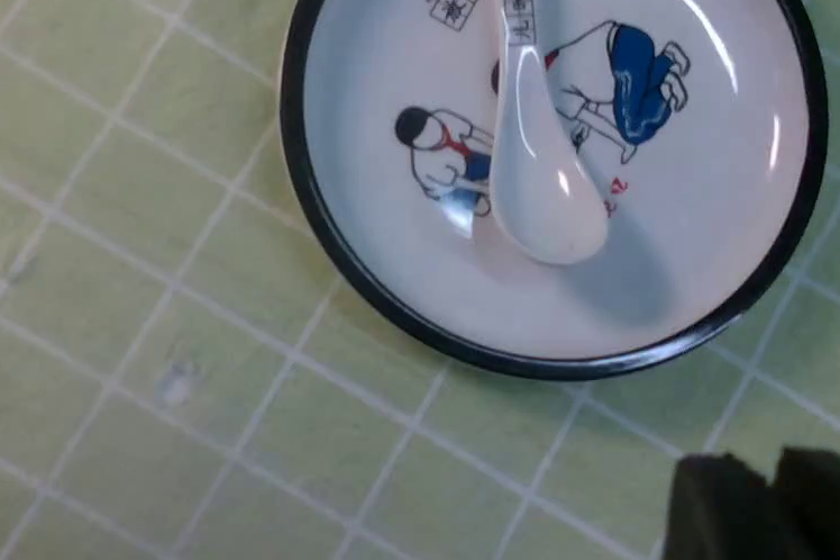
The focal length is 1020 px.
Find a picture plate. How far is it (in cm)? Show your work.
Pixel: (795, 211)
Edges: (277, 110), (827, 110)
Apparent span = 827 - 277 = 550 px
Actual span ~ 19.1 cm
Depth = focal length * actual span / apparent span = 1020 * 19.1 / 550 = 35.4 cm
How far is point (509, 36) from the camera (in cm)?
35.5
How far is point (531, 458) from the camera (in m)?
0.355
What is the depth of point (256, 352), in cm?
34.9
